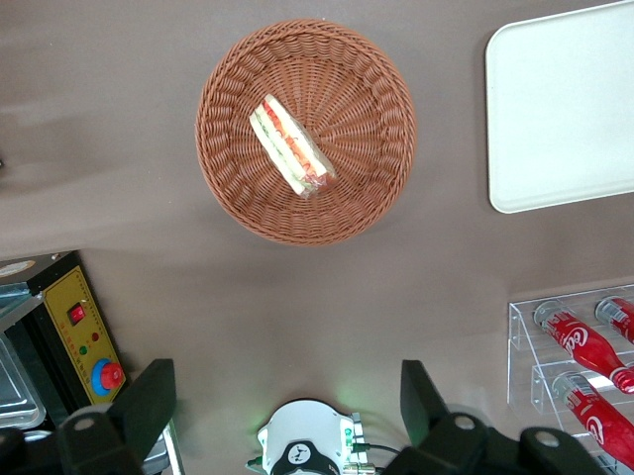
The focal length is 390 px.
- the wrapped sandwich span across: 57 mm
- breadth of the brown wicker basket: 290 mm
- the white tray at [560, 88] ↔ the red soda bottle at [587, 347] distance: 385 mm
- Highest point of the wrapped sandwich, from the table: 127 mm
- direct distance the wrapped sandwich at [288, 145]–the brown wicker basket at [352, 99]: 130 mm
